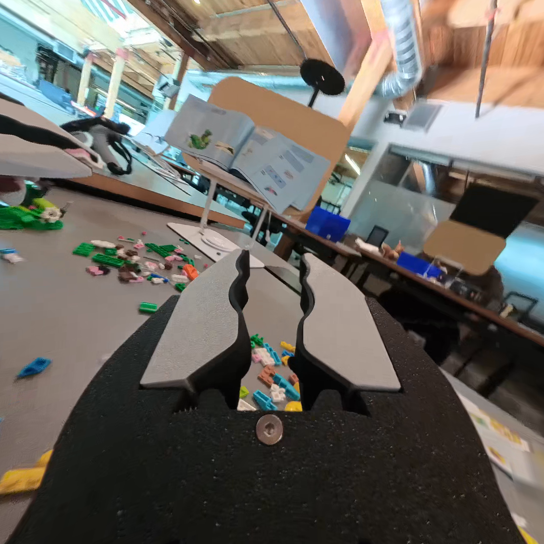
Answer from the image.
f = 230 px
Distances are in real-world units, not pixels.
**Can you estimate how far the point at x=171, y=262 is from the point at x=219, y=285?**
approximately 325 mm

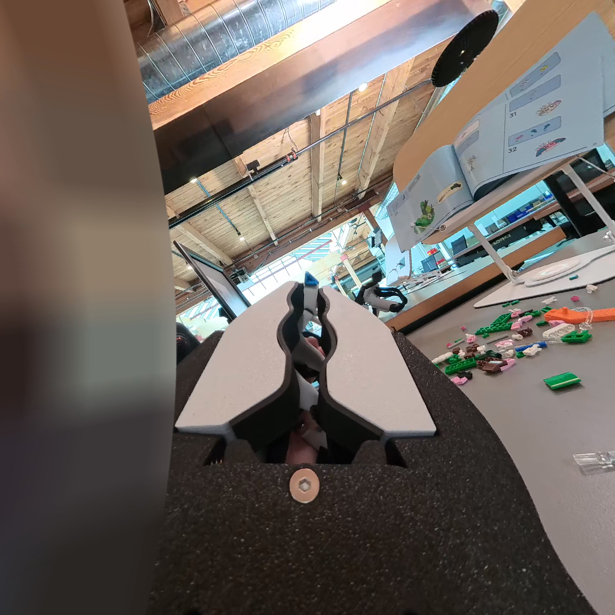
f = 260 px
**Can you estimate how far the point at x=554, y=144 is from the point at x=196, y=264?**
approximately 626 mm

